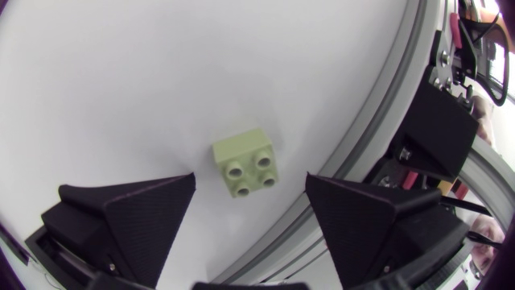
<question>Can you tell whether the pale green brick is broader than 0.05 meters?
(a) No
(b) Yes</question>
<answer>a</answer>
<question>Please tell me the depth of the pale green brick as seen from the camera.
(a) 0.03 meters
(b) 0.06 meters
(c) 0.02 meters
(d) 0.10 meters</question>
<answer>d</answer>
